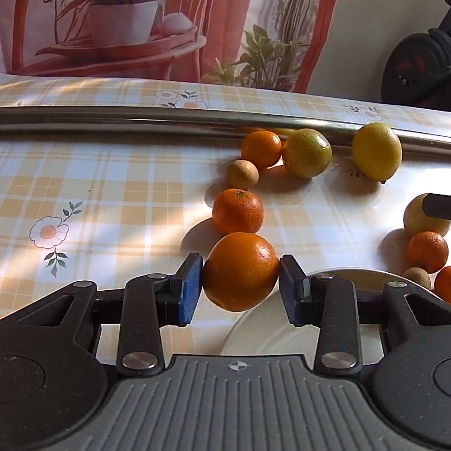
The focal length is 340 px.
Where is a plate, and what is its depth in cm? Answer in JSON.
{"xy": [263, 331], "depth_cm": 18.0}
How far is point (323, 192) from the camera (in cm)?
31.6
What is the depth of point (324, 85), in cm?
148.4
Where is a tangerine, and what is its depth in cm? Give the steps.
Position in the image: (241, 270)
Edge pixels: (222, 308), (259, 235)
Apparent size = sqrt((259 - 222)^2 + (308 - 235)^2) = 82 px
Physical size: about 3.5 cm
Depth = focal length * physical size / apparent size = 340 * 3.5 / 82 = 14.5 cm
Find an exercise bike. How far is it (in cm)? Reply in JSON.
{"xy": [431, 70], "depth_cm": 110.0}
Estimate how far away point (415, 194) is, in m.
0.341
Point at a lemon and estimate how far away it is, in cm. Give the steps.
Position in the image: (306, 150)
Edge pixels: (306, 128), (306, 178)
Apparent size = 178 - 128 = 50 px
Physical size: about 4.5 cm
Depth = focal length * physical size / apparent size = 340 * 4.5 / 50 = 30.6 cm
